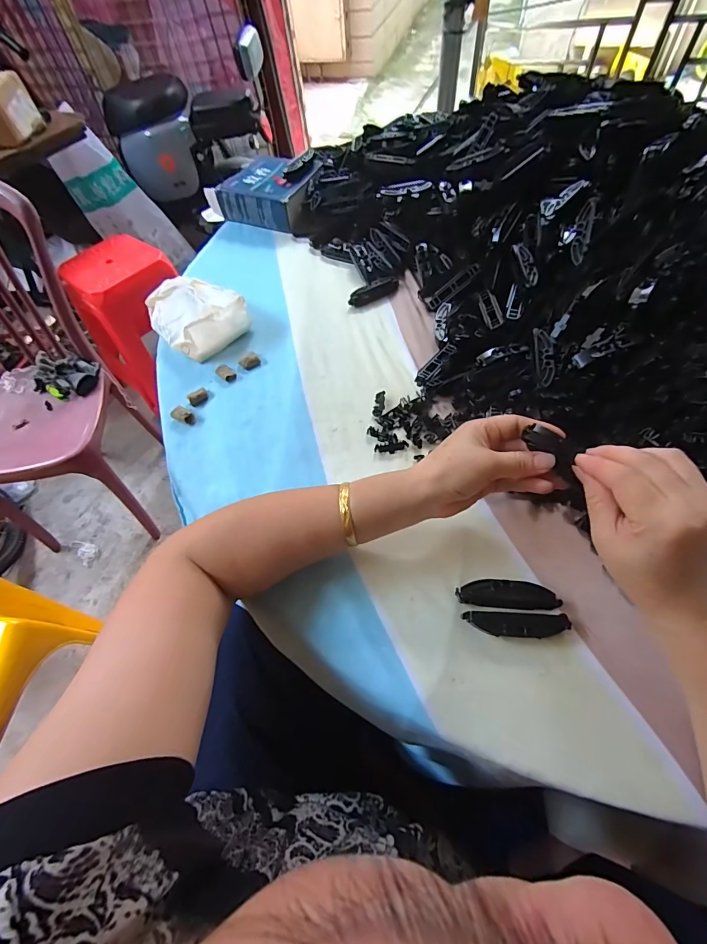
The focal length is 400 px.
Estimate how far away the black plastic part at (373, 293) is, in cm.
55.7
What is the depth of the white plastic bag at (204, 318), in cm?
53.5
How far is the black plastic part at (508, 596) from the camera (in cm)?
33.1
